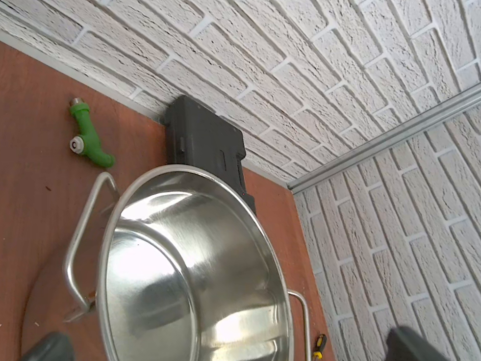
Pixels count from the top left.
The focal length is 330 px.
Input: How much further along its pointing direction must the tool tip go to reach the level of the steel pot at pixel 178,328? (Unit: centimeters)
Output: ~25.1 centimeters
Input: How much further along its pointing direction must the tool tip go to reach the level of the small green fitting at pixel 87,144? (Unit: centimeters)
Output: ~35.3 centimeters
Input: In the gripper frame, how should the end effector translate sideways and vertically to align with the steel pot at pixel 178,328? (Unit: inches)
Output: 3.0 inches left; 13.1 inches down
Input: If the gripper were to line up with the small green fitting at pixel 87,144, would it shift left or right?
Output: Left
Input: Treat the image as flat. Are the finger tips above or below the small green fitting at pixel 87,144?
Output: Below
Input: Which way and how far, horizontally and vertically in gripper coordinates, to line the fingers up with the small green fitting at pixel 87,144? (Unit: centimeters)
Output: 20.2 centimeters left; 11.2 centimeters down
